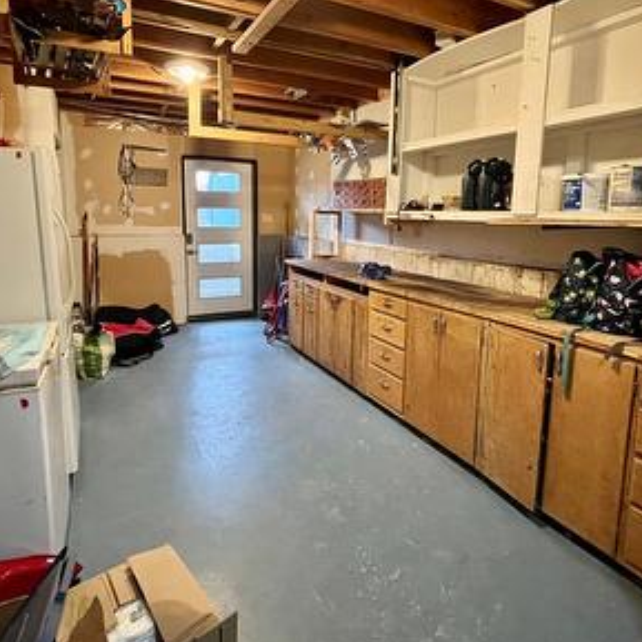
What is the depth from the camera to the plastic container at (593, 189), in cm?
204.3
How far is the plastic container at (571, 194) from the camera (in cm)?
215.4
